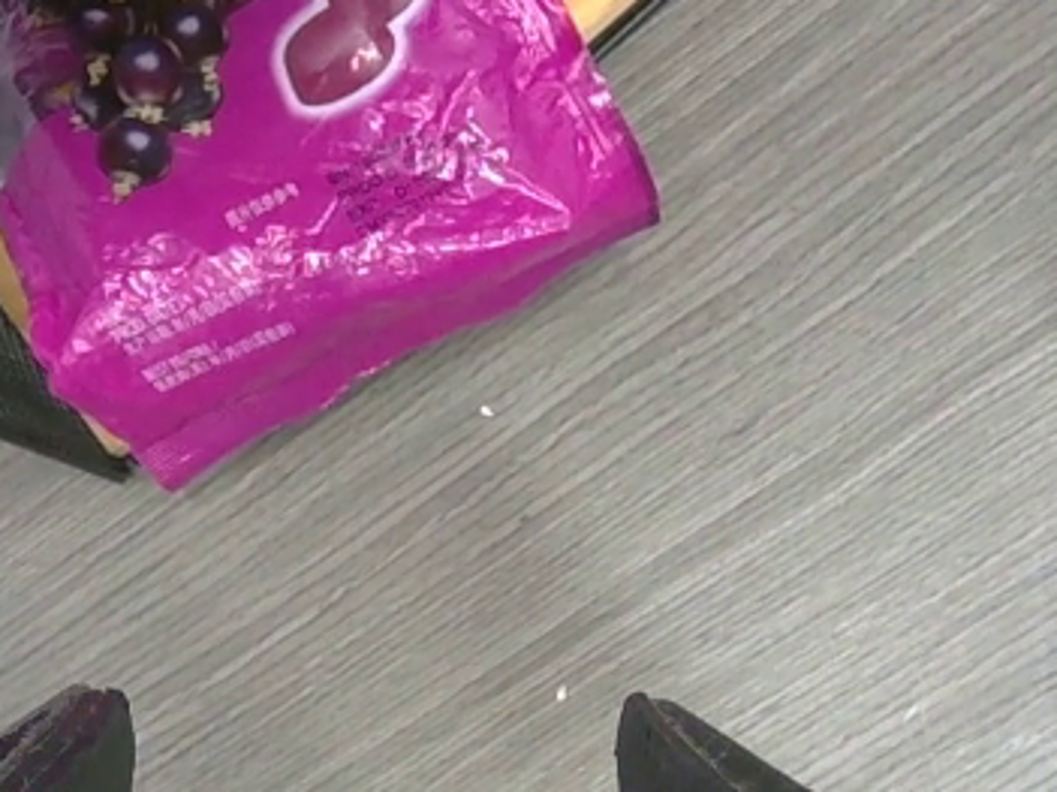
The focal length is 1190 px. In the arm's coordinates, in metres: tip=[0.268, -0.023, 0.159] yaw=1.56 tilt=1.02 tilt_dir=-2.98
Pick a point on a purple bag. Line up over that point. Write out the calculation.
Purple bag: pixel (389, 146)
Going straight down, the gripper lands at: (535, 715)
Offset right in the picture ≈ -0.017 m
Offset up in the picture ≈ 0.113 m
Picture right, in the arm's axes = (cos(yaw), sin(yaw)) = (cos(1.56), sin(1.56)) = (0.011, 1.000)
Picture up, in the arm's axes = (-sin(yaw), cos(yaw)) = (-1.000, 0.011)
Move = offset right * picture right + offset up * picture up = -0.017 * (0.011, 1.000) + 0.113 * (-1.000, 0.011) = (-0.113, -0.016) m
New position = tip + move = (0.268, -0.023) + (-0.113, -0.016) = (0.155, -0.039) m
Distance to move = sqrt((-0.113)^2 + (-0.016)^2) = 0.114 m
Lined up before moving (within 0.02 m)? 0.114 >= 0.02, so no
